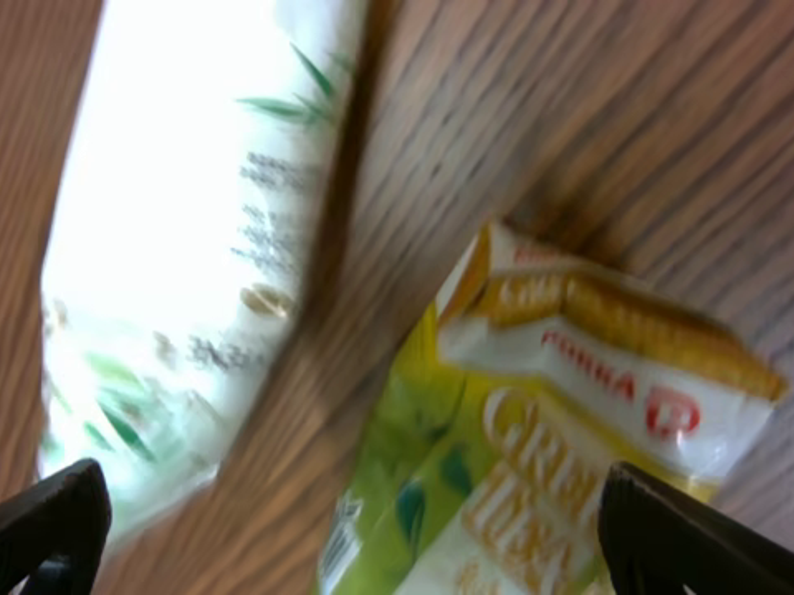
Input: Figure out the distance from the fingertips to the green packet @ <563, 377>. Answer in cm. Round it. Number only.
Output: 5
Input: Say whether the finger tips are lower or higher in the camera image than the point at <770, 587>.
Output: higher
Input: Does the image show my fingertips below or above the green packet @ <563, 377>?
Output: below
